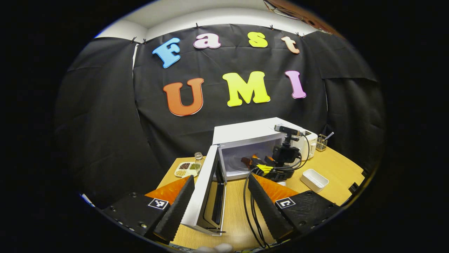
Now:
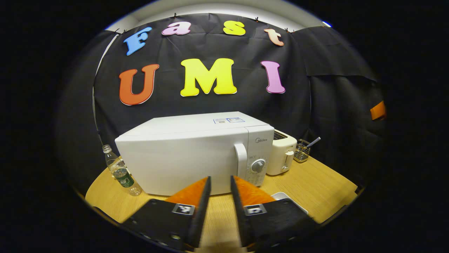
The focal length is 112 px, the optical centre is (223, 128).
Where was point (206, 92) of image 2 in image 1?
[247, 102]
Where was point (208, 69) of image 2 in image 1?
[246, 82]
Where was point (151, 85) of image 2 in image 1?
[201, 98]
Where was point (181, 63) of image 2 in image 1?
[223, 77]
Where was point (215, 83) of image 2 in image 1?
[253, 94]
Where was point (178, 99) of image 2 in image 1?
[225, 108]
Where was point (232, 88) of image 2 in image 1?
[267, 97]
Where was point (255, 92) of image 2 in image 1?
[284, 98]
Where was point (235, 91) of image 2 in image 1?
[269, 99]
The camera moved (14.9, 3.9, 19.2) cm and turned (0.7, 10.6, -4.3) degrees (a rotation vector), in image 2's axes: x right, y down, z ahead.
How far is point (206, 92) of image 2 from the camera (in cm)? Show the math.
Same point in image 1: (247, 102)
Lens distortion: too large to triangulate
Estimated depth ≈ 63.4 cm
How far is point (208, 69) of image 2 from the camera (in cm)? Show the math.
Same point in image 1: (246, 82)
Lens distortion: too large to triangulate
Estimated depth ≈ 60.5 cm
